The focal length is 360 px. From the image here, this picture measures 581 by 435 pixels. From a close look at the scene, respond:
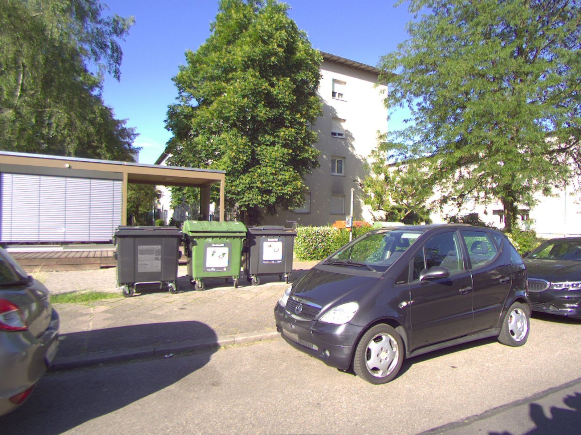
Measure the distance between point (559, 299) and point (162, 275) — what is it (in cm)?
701

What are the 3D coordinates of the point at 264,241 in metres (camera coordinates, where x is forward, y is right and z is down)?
(8.30, -0.60, 0.52)

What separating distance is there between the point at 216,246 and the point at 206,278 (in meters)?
1.26

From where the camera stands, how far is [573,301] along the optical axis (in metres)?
5.51

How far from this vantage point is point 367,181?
24.5 metres

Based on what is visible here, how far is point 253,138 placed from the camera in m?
18.3

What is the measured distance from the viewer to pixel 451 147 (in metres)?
15.8

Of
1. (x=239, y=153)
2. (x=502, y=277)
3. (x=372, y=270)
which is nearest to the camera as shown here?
(x=372, y=270)

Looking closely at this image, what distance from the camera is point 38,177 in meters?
10.6

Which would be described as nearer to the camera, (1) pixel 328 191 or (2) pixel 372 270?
(2) pixel 372 270

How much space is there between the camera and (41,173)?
1064cm

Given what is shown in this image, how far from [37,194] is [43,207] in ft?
1.26

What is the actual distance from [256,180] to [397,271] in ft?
47.1

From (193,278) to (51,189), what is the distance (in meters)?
6.16

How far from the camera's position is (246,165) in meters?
18.8

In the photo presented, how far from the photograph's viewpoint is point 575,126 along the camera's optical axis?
13211mm

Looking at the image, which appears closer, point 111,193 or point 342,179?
point 111,193

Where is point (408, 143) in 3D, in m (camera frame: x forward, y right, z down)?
(15.65, 5.24, -3.14)

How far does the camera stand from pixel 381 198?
25.3 meters

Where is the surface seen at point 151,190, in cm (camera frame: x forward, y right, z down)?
(3000, -1142, -216)

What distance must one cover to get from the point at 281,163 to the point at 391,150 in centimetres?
572

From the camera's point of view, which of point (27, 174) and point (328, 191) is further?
point (328, 191)

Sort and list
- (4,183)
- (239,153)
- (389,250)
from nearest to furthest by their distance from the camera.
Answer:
(389,250) < (4,183) < (239,153)
